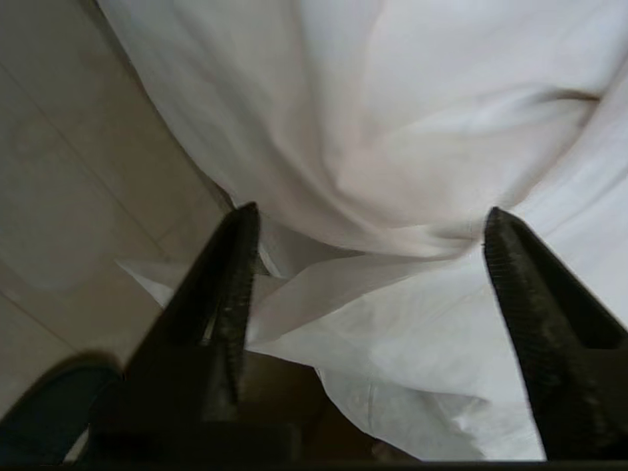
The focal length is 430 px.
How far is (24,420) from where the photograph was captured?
0.69 meters

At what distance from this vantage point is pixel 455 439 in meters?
0.26

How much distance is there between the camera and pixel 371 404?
30.6 cm

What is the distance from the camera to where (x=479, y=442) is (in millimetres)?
236

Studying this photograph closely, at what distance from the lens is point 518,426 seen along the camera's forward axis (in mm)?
228

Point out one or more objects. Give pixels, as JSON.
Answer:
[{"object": "duvet", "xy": [423, 330]}]
